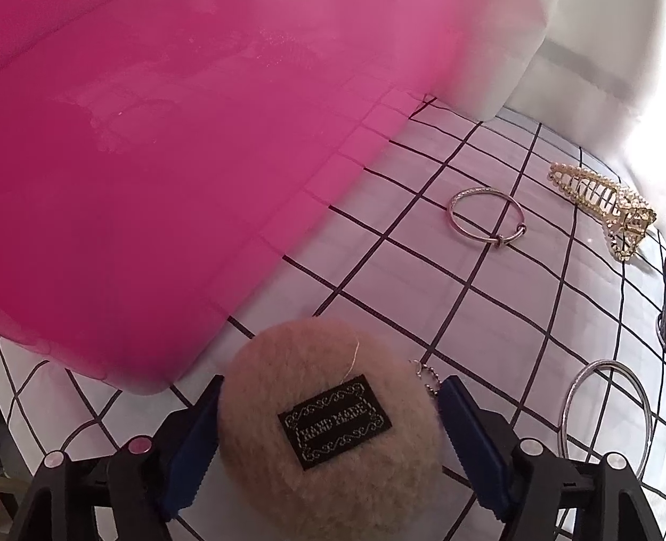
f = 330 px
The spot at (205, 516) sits 3.2 inches from the camera.
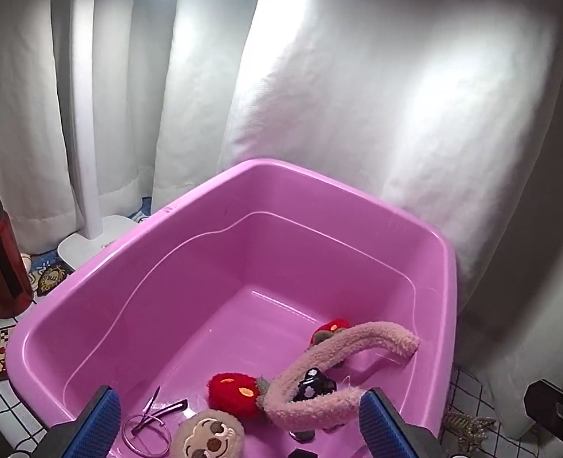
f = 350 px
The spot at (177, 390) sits 12.5 inches from the camera.
